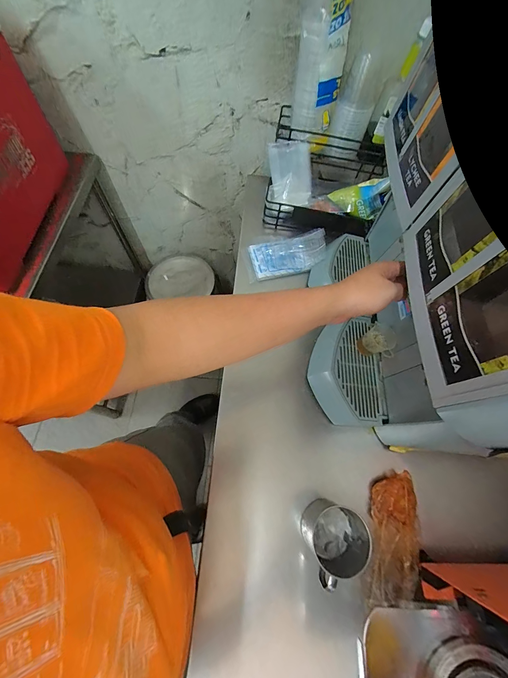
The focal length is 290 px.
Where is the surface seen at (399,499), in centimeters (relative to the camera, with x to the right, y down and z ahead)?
(26.7, 29.0, 54.7)

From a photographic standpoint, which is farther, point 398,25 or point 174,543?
point 398,25

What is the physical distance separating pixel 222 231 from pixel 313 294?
87.1cm

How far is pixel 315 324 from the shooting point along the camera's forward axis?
1.261 ft

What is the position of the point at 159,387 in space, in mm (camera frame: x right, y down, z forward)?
(-467, 236, 1459)

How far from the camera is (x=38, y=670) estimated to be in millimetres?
169

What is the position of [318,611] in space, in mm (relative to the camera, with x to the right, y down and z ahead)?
(129, 532, 610)

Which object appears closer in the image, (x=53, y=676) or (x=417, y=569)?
(x=53, y=676)

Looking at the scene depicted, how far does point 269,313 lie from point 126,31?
2.390 ft

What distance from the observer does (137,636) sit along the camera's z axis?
0.27 m

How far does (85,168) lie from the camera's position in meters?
0.92

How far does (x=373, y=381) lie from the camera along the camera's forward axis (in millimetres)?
600

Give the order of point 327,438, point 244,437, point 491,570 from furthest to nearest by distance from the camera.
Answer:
point 244,437, point 327,438, point 491,570

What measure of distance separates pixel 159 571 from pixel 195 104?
3.104 ft

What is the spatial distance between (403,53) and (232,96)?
388mm

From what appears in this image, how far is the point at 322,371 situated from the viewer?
0.61 metres

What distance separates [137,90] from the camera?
701 mm

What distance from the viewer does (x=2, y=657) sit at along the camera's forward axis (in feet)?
0.51

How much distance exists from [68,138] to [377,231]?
0.95 m

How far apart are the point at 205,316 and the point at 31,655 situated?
0.27m

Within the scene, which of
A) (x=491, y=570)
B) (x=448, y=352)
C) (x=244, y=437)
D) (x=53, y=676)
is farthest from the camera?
(x=244, y=437)

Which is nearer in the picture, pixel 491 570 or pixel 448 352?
pixel 448 352

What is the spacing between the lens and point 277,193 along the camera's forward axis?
762 millimetres
